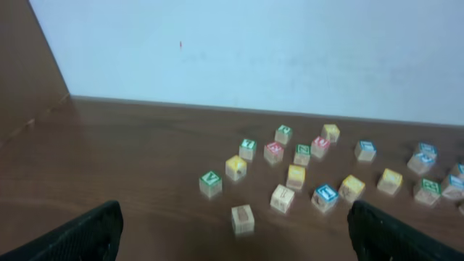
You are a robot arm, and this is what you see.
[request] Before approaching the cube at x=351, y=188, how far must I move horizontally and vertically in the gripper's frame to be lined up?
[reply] The alignment correction needed for the cube at x=351, y=188 in the tool frame is 8.2 inches right and 7.9 inches down.
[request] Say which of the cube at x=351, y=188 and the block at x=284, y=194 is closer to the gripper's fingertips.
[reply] Of the cube at x=351, y=188 and the block at x=284, y=194, the one closer to the gripper's fingertips is the block.
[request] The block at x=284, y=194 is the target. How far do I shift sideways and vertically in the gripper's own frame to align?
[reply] In the tool frame, pointing the fingers straight at the block at x=284, y=194 calls for a shift of 3.4 inches right and 7.9 inches down.
